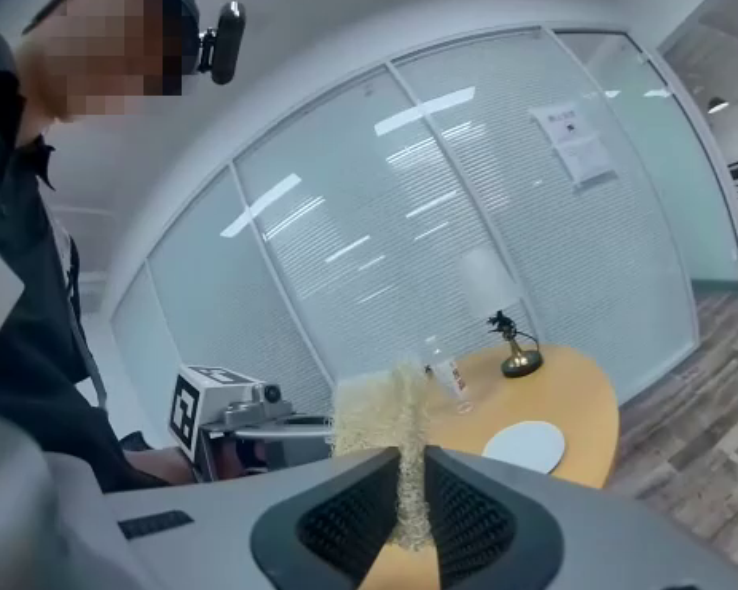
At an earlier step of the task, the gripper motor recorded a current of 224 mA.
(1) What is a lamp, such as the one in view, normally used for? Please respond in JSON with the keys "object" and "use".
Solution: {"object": "lamp", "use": "providing light"}
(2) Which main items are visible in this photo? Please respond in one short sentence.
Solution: The photo shows a person, a lamp, a clear bottle, a round white plate, a table, a pale yellow fibrous item, gripper jaws, a device with black-and-white markers, and glass partitions with papers on them.
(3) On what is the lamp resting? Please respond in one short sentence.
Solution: The lamp is resting on the table.
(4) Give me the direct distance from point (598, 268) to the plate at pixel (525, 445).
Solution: Estimated: 112.4 cm.
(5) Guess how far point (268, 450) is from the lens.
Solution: Maybe 16.2 cm.
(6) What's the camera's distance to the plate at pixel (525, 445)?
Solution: Somewhere near 32.2 cm.
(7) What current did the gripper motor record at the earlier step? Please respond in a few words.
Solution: 224 mA
